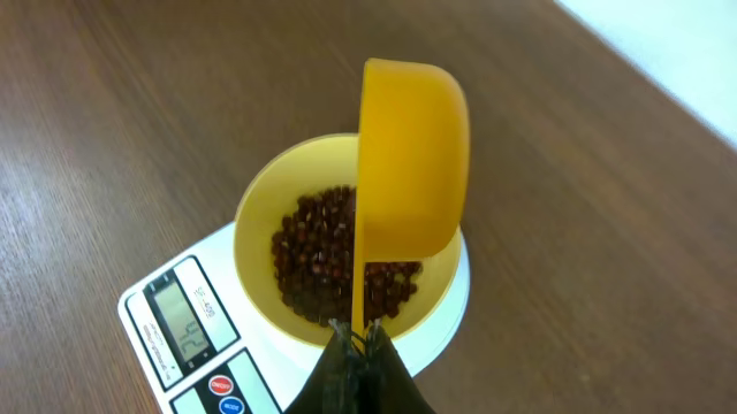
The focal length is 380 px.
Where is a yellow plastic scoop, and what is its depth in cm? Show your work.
Position in the image: (412, 128)
Edge pixels: (357, 195), (463, 200)
Size in pixels = sqrt((463 - 357)^2 + (200 - 195)^2) = 106 px
True size: about 3.0 cm
Distance = focal length * true size / size in pixels = 380 * 3.0 / 106 = 10.8 cm
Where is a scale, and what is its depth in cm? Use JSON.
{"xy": [226, 367], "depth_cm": 22.9}
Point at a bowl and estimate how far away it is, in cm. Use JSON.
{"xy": [316, 166], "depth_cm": 23.3}
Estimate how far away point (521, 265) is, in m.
0.281
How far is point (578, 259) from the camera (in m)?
0.284
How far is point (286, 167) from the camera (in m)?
0.220
